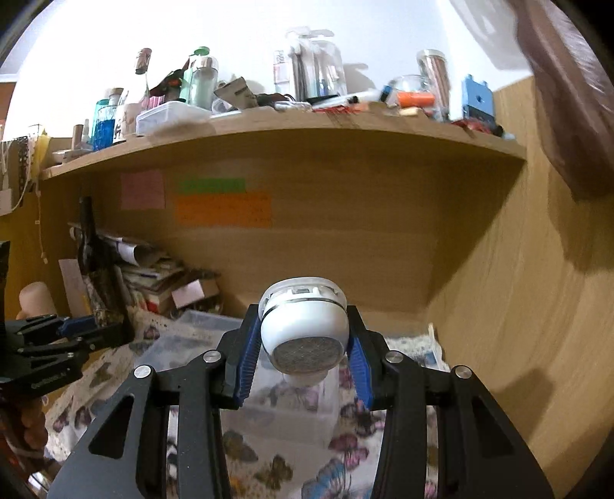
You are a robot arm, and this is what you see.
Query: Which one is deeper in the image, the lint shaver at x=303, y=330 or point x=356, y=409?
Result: Point x=356, y=409, by depth.
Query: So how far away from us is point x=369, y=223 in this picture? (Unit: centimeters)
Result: Its depth is about 40.3 cm.
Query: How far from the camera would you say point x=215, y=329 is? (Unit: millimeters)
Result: Depth: 389 mm.
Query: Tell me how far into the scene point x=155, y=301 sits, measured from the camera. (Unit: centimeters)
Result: 38.2 cm.
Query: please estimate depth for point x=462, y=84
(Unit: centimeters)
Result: It's roughly 18.4 cm from the lens.
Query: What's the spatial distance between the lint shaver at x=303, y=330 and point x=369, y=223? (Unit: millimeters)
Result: That's roughly 347 mm.
